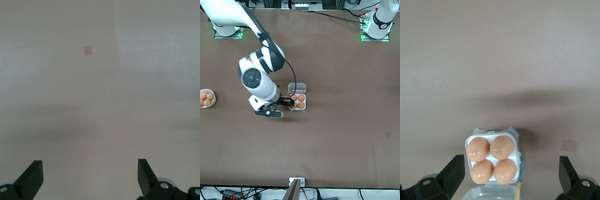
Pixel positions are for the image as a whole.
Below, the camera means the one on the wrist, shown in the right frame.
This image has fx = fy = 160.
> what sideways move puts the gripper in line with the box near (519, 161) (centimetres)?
Right by 0.4 cm.
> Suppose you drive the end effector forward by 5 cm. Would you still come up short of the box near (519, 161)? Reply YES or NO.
YES.
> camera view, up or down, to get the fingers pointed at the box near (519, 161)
Down.
